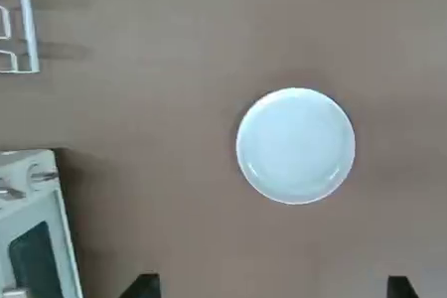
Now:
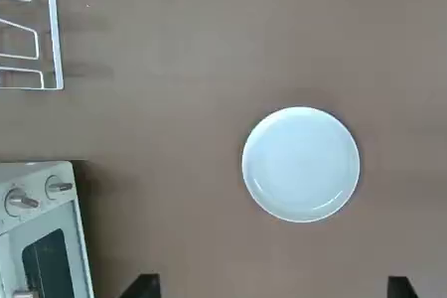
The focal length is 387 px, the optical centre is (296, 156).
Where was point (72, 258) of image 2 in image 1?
[57, 252]
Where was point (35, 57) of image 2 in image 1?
[5, 36]
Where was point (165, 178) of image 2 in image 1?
[154, 164]
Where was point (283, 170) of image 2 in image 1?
[278, 152]
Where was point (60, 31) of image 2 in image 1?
[32, 8]
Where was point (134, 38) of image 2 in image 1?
[117, 17]
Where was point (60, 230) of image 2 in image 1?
[44, 223]
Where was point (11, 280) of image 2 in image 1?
out of view
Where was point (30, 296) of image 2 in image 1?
[21, 294]
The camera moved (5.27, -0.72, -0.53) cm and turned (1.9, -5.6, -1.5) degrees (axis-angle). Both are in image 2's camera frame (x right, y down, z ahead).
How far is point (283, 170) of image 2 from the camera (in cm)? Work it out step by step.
Same point in image 1: (278, 152)
Lens distortion: small
With the camera's turn undone = (278, 152) rotated by (-1.9, 5.6, 1.5) degrees = (316, 165)
Shift in x = 316 − 283 = 33 px
Pixels from centre = 316 − 296 = 20 px
Depth = (focal length × move right − pixels from centre × move ahead) / shift = (387 × 5.27 − 20 × (-0.53)) / 33 = (2039.49 − (-10.6)) / 33 = 2050.09 / 33 = 62.1 cm
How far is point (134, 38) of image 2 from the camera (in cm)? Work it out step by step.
Same point in image 1: (117, 17)
Lens distortion: small
With the camera's turn undone = (117, 17) rotated by (-1.9, 5.6, 1.5) degrees = (166, 32)
Shift in x = 166 − 134 = 32 px
Pixels from centre = 166 − 296 = -130 px
Depth = (focal length × move right − pixels from centre × move ahead) / shift = (387 × 5.27 − (-130) × (-0.53)) / 32 = (2039.49 − 68.9) / 32 = 1970.59 / 32 = 61.6 cm
